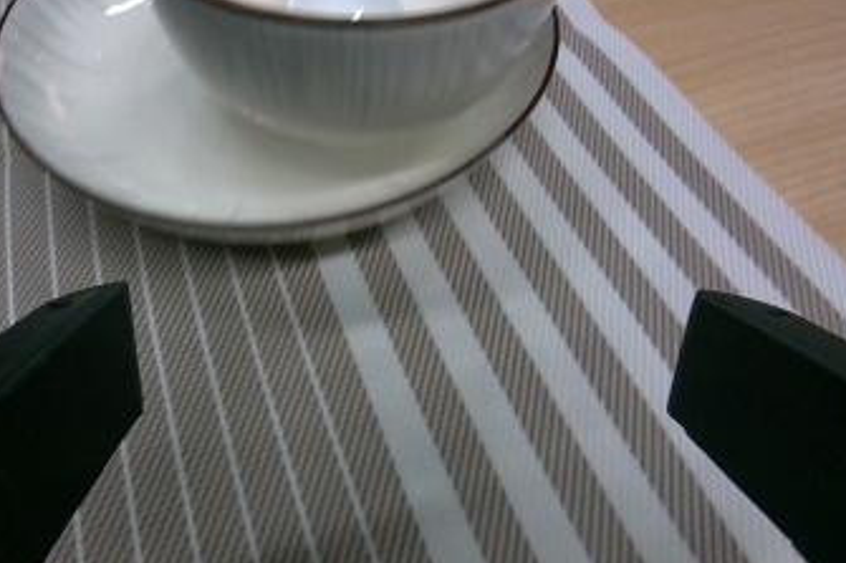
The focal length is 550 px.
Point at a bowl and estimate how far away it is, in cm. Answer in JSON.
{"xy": [347, 59], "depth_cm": 11.5}
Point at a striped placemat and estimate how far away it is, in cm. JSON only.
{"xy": [375, 364], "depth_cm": 14.9}
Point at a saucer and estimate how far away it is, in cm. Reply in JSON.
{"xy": [135, 150], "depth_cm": 18.0}
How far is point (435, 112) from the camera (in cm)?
13.8
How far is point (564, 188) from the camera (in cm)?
18.1
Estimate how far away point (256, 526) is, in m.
0.128
